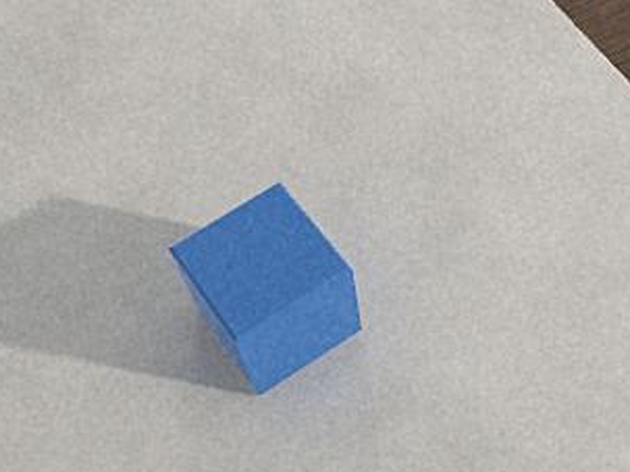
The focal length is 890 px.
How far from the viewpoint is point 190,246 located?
35.4 centimetres

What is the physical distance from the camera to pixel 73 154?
0.456 m

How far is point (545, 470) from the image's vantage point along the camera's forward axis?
1.116 ft

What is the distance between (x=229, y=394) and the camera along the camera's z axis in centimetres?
37.4

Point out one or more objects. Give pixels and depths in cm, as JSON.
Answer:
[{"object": "block", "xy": [269, 285], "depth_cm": 34.0}]

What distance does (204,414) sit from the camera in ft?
1.215

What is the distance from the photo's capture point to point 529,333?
0.373 metres
